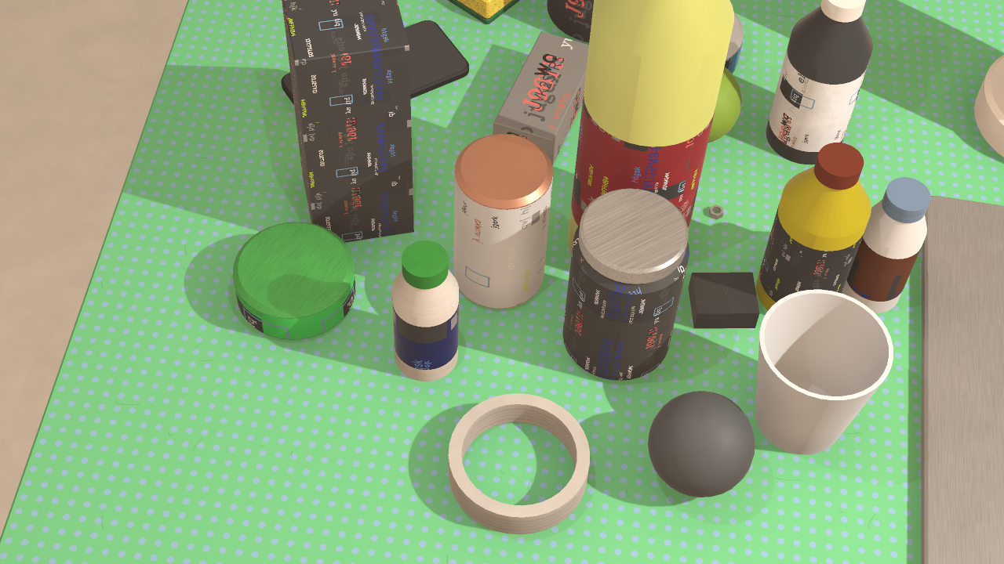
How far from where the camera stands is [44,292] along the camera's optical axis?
2.098 meters

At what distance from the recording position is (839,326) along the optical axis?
0.978 metres

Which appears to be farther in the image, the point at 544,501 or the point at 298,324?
the point at 298,324

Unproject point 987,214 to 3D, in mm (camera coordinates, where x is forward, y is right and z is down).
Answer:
(1110, 368, -51)

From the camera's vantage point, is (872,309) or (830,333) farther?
(872,309)

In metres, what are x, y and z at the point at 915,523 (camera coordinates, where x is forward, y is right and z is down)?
(0.966, 0.273, 0.160)

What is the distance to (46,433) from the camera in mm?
985

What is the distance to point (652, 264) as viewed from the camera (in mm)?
925

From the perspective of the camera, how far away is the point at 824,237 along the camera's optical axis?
3.206 feet

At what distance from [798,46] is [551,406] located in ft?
1.081

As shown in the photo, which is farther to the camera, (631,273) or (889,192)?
(889,192)

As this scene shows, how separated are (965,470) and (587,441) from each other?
0.828 feet

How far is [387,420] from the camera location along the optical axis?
3.280 ft

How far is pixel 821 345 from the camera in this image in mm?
996

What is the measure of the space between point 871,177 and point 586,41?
0.258m

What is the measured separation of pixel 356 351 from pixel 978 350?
0.439 m

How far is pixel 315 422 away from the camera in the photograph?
0.997 m
